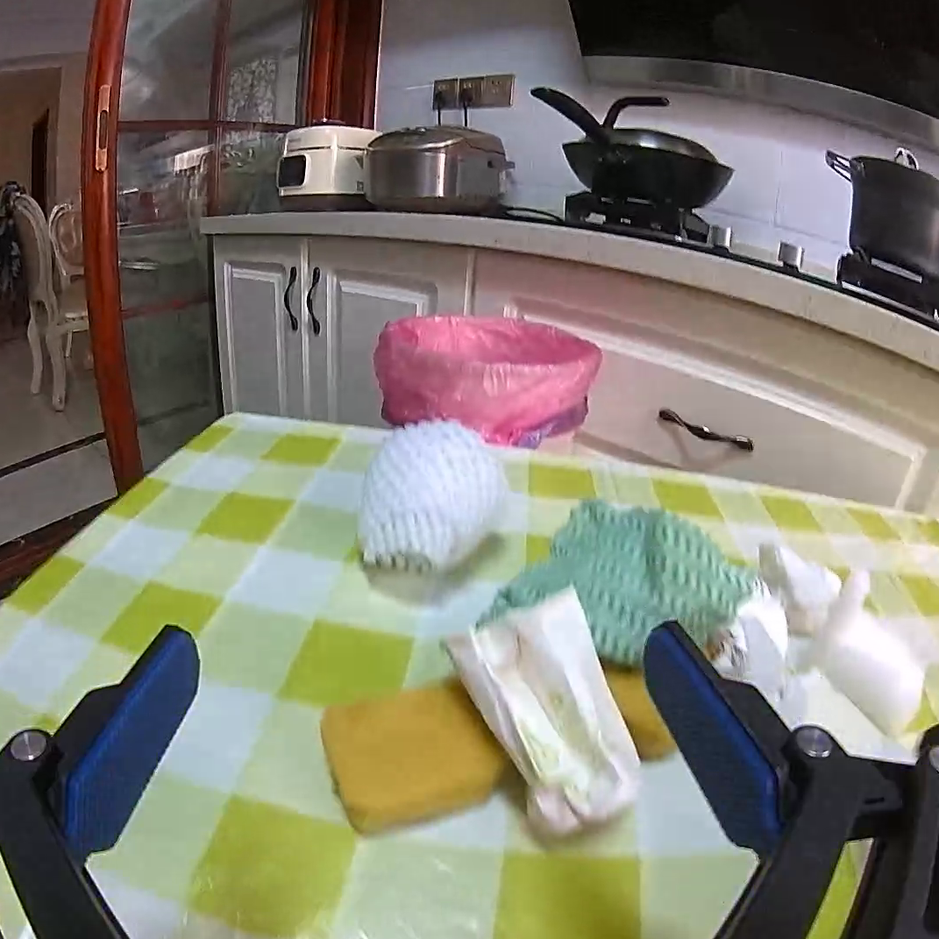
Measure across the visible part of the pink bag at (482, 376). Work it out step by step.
Physical size ~ 22.9 cm
Edge pixels: (374, 357), (587, 395)
Size in pixels = sqrt((587 - 374)**2 + (395 - 357)**2) = 216 px
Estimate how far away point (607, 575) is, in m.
0.235
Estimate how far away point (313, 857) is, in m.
0.168
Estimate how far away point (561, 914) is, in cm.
14.7
